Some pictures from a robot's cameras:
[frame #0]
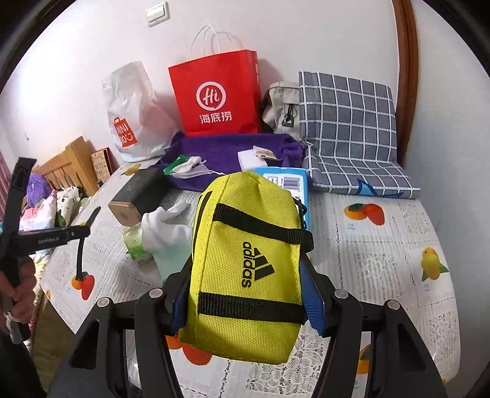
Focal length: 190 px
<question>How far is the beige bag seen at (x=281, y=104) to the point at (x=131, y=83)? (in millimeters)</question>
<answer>425</answer>
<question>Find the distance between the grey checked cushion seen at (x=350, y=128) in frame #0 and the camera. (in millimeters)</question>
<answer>376</answer>
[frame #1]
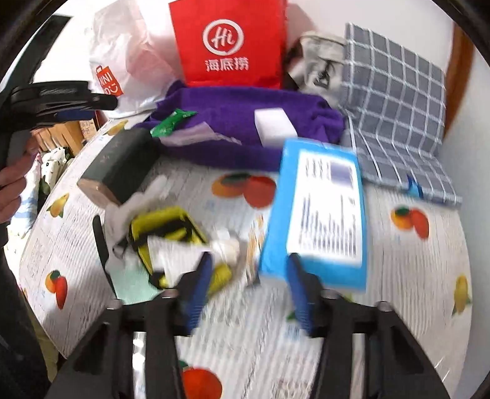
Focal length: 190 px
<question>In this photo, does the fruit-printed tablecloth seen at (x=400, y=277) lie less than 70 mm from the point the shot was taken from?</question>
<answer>nope</answer>
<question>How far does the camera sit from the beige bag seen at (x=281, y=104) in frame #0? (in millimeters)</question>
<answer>443</answer>
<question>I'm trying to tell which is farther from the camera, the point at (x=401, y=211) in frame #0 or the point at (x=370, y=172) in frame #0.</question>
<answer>point at (x=370, y=172) in frame #0</answer>
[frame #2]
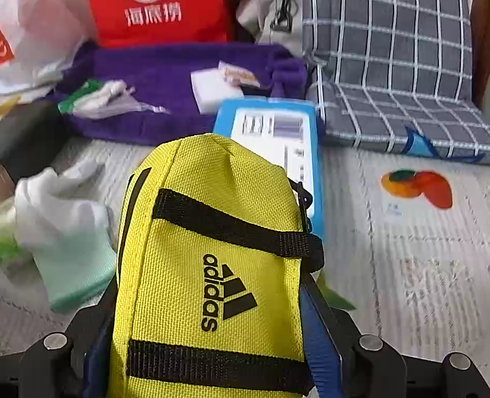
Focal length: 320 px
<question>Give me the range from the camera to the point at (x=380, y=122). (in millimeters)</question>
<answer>325</answer>
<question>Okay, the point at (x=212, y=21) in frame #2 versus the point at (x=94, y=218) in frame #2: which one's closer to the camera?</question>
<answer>point at (x=94, y=218) in frame #2</answer>
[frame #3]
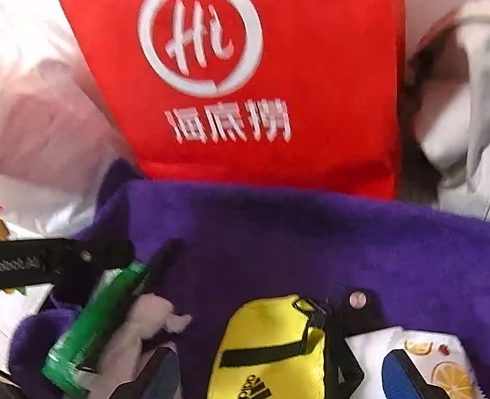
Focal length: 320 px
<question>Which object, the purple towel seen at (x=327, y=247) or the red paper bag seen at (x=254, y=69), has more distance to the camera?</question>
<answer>purple towel</answer>
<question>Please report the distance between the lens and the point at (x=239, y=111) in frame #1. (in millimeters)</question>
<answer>361</answer>
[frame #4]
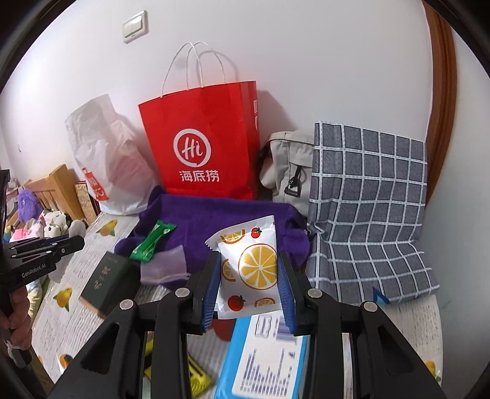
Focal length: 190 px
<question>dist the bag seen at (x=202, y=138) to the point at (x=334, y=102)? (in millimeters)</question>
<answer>304</answer>
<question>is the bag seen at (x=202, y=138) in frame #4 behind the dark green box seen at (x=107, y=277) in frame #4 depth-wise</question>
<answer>yep</answer>
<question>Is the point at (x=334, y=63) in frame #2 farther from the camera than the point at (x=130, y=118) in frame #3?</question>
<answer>yep</answer>
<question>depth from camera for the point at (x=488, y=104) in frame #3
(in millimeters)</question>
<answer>150</answer>
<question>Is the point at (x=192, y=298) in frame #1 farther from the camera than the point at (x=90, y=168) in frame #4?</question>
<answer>nope</answer>
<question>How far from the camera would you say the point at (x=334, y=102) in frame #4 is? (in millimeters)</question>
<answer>350</answer>
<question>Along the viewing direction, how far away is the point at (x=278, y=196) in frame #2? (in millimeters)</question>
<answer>121</answer>
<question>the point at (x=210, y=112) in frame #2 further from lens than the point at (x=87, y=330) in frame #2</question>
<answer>yep</answer>
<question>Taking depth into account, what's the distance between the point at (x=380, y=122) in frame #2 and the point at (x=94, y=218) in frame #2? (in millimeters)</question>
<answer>306</answer>
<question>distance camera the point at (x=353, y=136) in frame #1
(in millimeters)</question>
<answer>251</answer>
